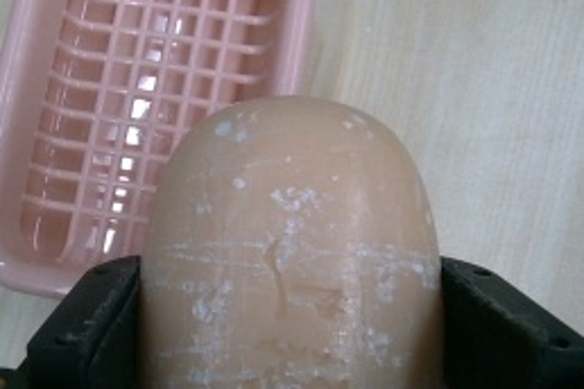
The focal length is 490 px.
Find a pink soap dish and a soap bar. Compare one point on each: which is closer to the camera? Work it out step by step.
Pink soap dish: at (127, 62), depth ≈ 16.2 cm
Soap bar: at (290, 306), depth ≈ 7.4 cm
Depths: 7.4 < 16.2
Closer to the camera: soap bar
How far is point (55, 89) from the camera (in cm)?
15.6
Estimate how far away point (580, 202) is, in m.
0.16
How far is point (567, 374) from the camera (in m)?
0.07
